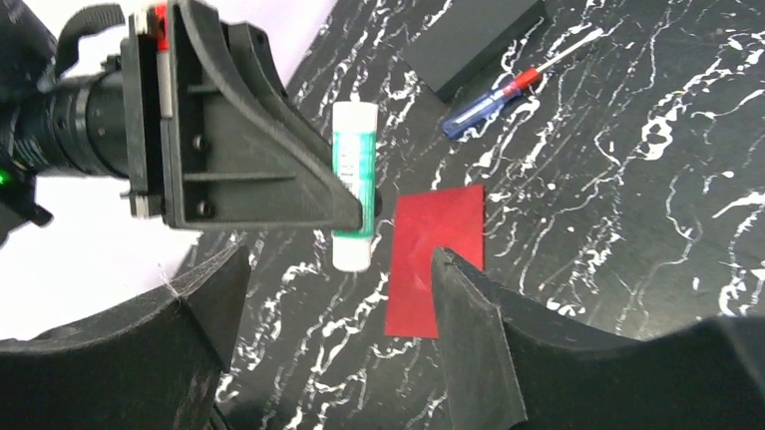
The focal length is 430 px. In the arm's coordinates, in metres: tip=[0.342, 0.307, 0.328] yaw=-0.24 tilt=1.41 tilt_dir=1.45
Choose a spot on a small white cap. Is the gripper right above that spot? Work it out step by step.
Small white cap: at (351, 249)
Spot straight below the gripper: (555, 363)
Gap right in the picture: about -0.021 m
Gap up in the picture: about 0.020 m
Picture right, in the arm's axes = (cos(yaw), sin(yaw)) = (cos(-0.24), sin(-0.24)) = (0.971, -0.238)
Picture up, in the arm's axes = (-sin(yaw), cos(yaw)) = (0.238, 0.971)
Move = gap right * picture right + gap up * picture up = -0.021 * (0.971, -0.238) + 0.020 * (0.238, 0.971) = (-0.016, 0.024) m
Goal = tip + move = (0.342, 0.307) + (-0.016, 0.024) = (0.326, 0.331) m
Distance to move = sqrt((-0.016)^2 + 0.024^2) = 0.029 m
Lined up (within 0.02 m)? 0.029 >= 0.02, so no
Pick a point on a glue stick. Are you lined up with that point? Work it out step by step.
Glue stick: at (354, 115)
Spot straight below the gripper: (555, 363)
Gap right in the picture: about 0.003 m
Gap up in the picture: about 0.065 m
Picture right, in the arm's axes = (cos(yaw), sin(yaw)) = (cos(-0.24), sin(-0.24)) = (0.971, -0.238)
Picture up, in the arm's axes = (-sin(yaw), cos(yaw)) = (0.238, 0.971)
Move = gap right * picture right + gap up * picture up = 0.003 * (0.971, -0.238) + 0.065 * (0.238, 0.971) = (0.018, 0.062) m
Goal = tip + move = (0.342, 0.307) + (0.018, 0.062) = (0.360, 0.369) m
Distance to move = sqrt(0.018^2 + 0.062^2) = 0.065 m
Lined up (within 0.02 m)? 0.065 >= 0.02, so no
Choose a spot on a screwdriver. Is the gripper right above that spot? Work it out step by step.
Screwdriver: at (490, 103)
Spot straight below the gripper: (555, 363)
Gap right in the picture: about -0.007 m
Gap up in the picture: about 0.280 m
Picture right, in the arm's axes = (cos(yaw), sin(yaw)) = (cos(-0.24), sin(-0.24)) = (0.971, -0.238)
Picture up, in the arm's axes = (-sin(yaw), cos(yaw)) = (0.238, 0.971)
Move = gap right * picture right + gap up * picture up = -0.007 * (0.971, -0.238) + 0.280 * (0.238, 0.971) = (0.060, 0.274) m
Goal = tip + move = (0.342, 0.307) + (0.060, 0.274) = (0.402, 0.581) m
Distance to move = sqrt(0.060^2 + 0.274^2) = 0.280 m
Lined up (within 0.02 m)? 0.280 >= 0.02, so no
